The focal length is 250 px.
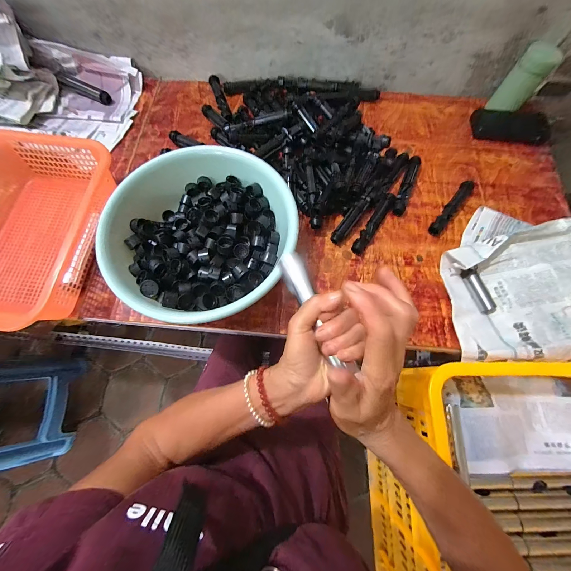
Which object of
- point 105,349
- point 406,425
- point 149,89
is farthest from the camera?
point 105,349

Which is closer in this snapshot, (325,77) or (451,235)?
(451,235)

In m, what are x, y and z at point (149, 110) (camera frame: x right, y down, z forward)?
(-0.325, -0.419, 0.609)

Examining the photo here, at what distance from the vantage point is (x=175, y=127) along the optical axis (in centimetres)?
59.1

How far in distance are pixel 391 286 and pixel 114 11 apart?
79.7 centimetres

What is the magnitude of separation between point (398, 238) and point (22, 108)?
2.862ft

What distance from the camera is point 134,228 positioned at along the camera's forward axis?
433 millimetres

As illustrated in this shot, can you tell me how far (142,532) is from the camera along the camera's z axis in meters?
0.182

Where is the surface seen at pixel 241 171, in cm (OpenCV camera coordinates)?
(-7.8, -20.5, 45.6)

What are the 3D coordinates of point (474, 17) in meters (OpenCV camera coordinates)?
(0.373, -0.529, 0.501)

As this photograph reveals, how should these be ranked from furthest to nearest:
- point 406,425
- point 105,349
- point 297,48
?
1. point 105,349
2. point 297,48
3. point 406,425

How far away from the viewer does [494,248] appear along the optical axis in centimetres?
44.3

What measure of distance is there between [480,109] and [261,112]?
1.727 feet

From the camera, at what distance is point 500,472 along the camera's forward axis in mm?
400

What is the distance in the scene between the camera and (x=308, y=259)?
476 millimetres

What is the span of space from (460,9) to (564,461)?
83.6 centimetres

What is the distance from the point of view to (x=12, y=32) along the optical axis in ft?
1.701

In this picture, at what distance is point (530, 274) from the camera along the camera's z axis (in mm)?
448

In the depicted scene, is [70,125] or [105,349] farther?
[105,349]

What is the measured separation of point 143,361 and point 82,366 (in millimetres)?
212

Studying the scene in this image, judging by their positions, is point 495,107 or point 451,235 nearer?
point 451,235

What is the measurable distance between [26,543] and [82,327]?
3.678ft

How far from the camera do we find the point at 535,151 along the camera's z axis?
578 mm
